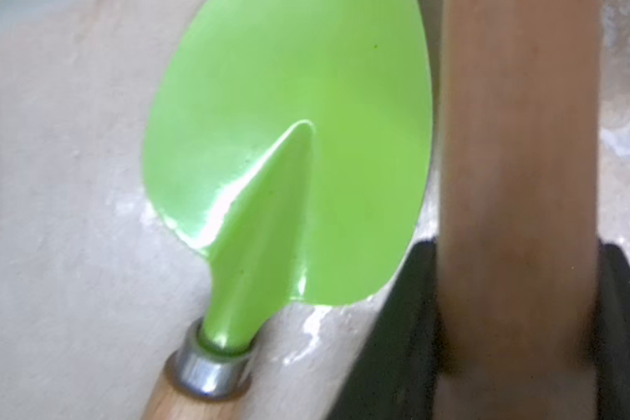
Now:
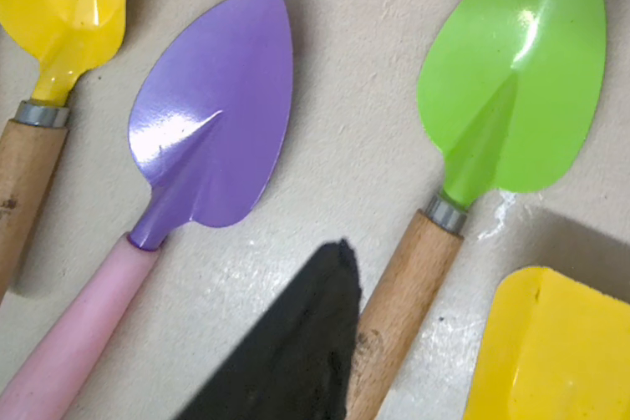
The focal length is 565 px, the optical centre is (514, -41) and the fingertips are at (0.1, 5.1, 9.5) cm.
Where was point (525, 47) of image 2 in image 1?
[309, 91]
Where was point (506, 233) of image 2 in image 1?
[324, 351]
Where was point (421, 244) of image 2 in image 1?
out of view
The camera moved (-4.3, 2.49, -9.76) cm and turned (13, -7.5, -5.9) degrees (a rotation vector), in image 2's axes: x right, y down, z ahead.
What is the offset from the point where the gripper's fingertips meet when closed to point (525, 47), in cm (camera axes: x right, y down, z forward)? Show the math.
In image 1: (309, 91)
Lens distortion: small
Corrected for the turn = (309, 91) rotated by (-13, 7.5, 5.9) degrees = (358, 208)
Shift in x = 358 - 525 = -167 px
Pixels from centre = 358 - 514 = -156 px
Depth = (focal length * move right - pixels from centre * move ahead) / shift = (565 * (-4.3) - (-156) * (-9.76)) / (-167) = (-2429.5 - 1522.56) / (-167) = -3952.06 / (-167) = 23.7 cm
Right of the camera ≈ 0.5 cm
Down from the camera ≈ 3.4 cm
Offset = (right, down, depth) - fingertips = (0.5, 3.4, 23.7) - (0.1, 5.1, 9.5) = (0.4, -1.7, 14.2) cm
Between the fingers? no
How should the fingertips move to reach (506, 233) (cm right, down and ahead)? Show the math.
In image 1: (324, 351)
Lens distortion: small
Corrected for the turn = (324, 351) rotated by (-13, 7.5, 5.9) degrees = (321, 531)
Shift in y = 531 - 233 = 298 px
Pixels from centre = 531 - (-41) = 572 px
Depth = (focal length * move down - pixels from centre * move ahead) / shift = (565 * 2.49 - 572 * (-9.76)) / 298 = (1406.85 - (-5582.72)) / 298 = 6989.57 / 298 = 23.5 cm
Right of the camera ≈ -0.3 cm
Down from the camera ≈ 10.6 cm
Offset = (right, down, depth) - fingertips = (-0.3, 10.6, 23.5) - (0.1, 5.1, 9.5) = (-0.4, 5.5, 14.0) cm
Between the fingers? no
